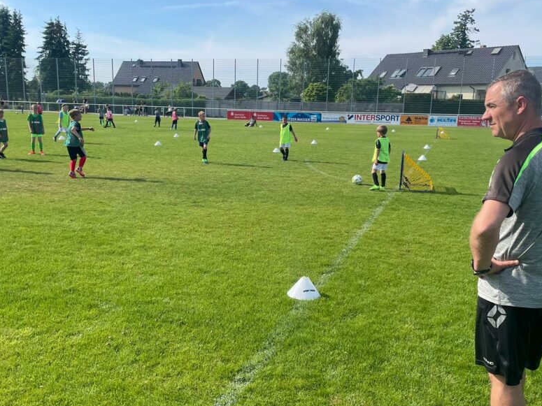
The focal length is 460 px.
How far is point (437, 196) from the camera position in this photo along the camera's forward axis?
11.1m

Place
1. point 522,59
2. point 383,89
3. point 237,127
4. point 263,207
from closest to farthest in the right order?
point 263,207
point 237,127
point 383,89
point 522,59

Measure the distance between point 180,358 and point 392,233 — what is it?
197 inches

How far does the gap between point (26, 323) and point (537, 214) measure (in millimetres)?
4291

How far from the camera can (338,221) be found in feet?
28.2

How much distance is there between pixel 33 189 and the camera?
1086cm

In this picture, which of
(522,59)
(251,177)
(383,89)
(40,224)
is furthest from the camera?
(522,59)

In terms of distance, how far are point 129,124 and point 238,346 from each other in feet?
121

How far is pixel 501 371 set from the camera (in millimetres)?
2500

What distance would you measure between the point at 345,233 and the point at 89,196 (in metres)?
5.88

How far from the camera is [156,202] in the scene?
9733mm

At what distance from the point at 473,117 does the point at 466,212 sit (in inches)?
1578

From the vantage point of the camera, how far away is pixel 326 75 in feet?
177

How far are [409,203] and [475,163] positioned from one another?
28.8ft

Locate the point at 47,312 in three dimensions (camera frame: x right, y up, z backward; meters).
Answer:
(-2.23, -1.09, -4.51)

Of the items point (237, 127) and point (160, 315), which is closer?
point (160, 315)

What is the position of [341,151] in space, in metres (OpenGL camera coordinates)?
(3.20, 2.30, -20.85)

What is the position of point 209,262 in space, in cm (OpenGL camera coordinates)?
(-83, -80, -613)

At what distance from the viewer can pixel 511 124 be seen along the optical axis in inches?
95.2

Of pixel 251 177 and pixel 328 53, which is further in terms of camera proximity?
pixel 328 53

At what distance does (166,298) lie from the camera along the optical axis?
4.94m

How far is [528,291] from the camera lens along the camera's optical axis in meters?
2.42

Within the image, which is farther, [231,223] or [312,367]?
[231,223]
